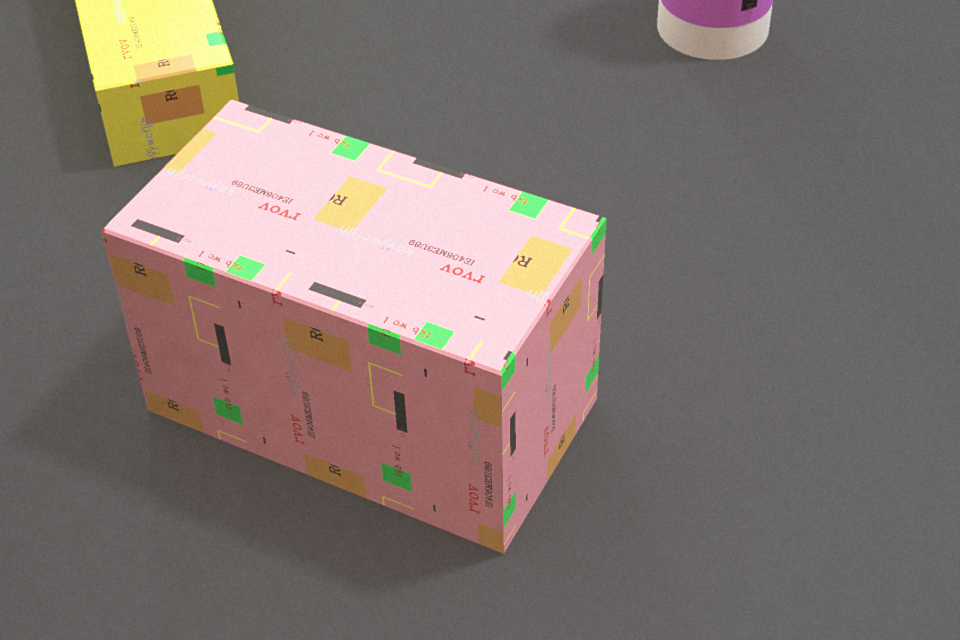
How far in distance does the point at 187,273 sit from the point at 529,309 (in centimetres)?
9.6

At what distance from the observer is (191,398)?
468 millimetres

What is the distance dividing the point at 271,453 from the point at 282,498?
0.049ft

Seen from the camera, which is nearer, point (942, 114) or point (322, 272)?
point (322, 272)

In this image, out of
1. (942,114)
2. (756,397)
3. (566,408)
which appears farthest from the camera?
(942,114)

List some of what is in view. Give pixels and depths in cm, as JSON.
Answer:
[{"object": "box", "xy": [364, 317], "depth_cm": 40.4}]

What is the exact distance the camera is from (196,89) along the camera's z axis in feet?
1.826

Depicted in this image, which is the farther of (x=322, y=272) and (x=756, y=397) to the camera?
(x=756, y=397)

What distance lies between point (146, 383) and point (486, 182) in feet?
0.408

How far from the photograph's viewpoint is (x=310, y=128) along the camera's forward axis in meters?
0.460

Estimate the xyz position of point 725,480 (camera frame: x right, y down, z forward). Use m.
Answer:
(0.074, 0.048, 0.463)

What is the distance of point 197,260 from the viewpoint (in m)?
0.421

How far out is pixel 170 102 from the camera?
557mm

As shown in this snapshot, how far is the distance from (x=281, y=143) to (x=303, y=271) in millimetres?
56

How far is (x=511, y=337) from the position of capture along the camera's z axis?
398 mm

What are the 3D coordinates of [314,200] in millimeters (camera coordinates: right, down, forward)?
(-47, -34, 437)

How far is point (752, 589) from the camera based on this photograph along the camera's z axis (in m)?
0.436

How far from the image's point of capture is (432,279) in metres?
0.414
